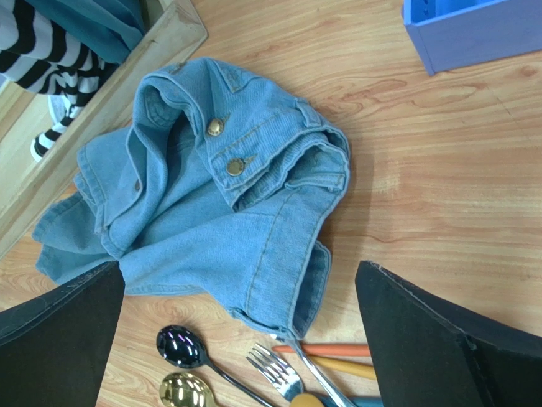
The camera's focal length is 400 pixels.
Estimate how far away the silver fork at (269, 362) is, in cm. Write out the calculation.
Actual size ≈ 5.5 cm
Opposite edges: (253, 346), (299, 394)
Apparent size = sqrt((299 - 253)^2 + (394 - 346)^2) = 66 px
Depth = focal length * actual size / apparent size = 400 * 5.5 / 66 = 33.3 cm
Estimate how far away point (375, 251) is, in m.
0.310
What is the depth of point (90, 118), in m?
0.500
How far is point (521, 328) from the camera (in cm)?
24.8
